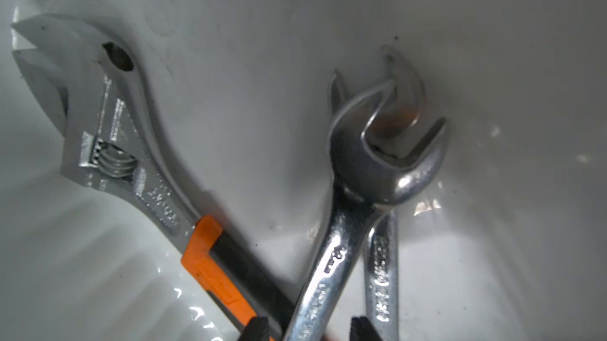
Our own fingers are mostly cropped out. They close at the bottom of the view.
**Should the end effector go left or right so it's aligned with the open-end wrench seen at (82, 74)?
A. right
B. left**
B.

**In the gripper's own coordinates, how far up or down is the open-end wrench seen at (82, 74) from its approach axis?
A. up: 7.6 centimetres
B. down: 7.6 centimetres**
A.

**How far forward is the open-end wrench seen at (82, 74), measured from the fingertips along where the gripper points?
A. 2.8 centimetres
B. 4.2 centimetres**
A.

